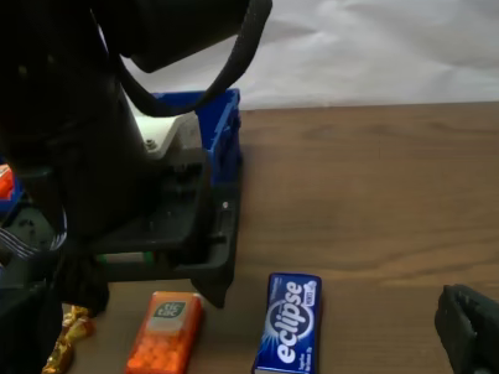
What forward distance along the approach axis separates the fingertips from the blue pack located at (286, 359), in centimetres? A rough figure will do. Around 8 centimetres.
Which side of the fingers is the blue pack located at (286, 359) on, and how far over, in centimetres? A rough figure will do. Right: 2 centimetres.
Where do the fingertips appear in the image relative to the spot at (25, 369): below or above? Above.
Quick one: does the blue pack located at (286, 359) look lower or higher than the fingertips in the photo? Lower.
